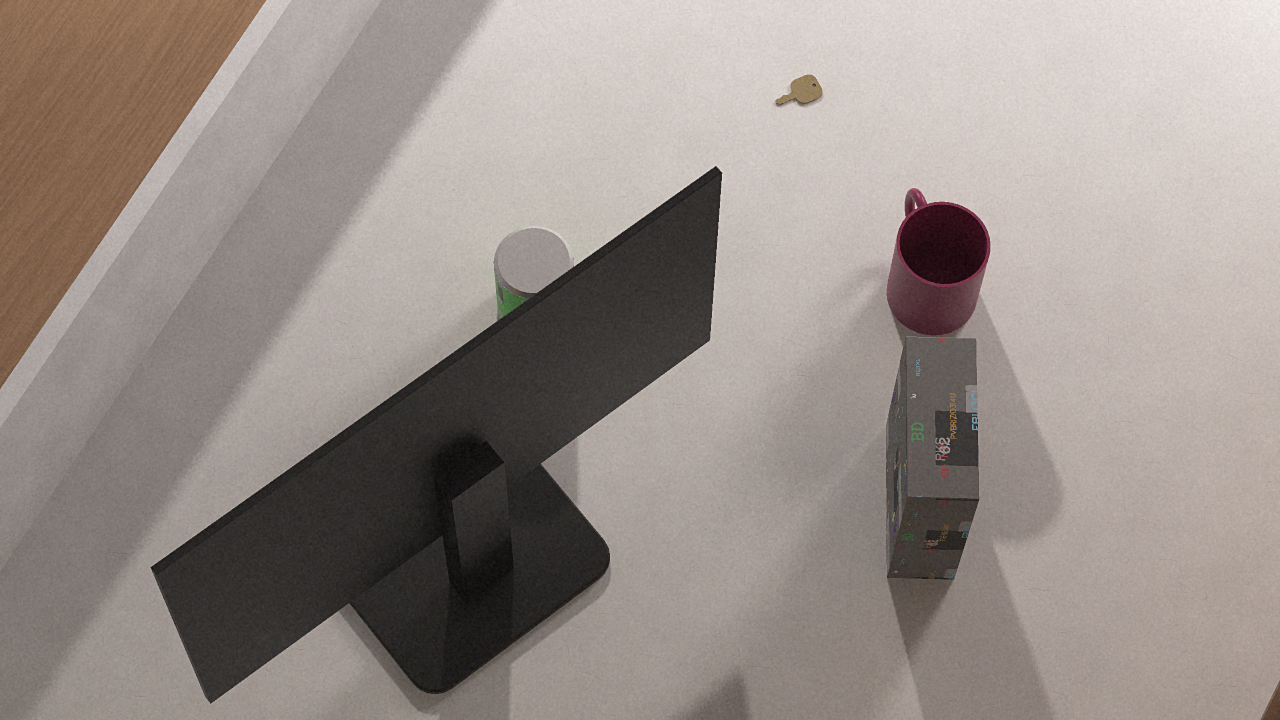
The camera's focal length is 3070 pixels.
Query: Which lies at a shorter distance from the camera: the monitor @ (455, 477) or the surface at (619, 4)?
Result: The monitor @ (455, 477)
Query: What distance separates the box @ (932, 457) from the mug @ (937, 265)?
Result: 0.35 m
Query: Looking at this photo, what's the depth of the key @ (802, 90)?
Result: 3.02 m
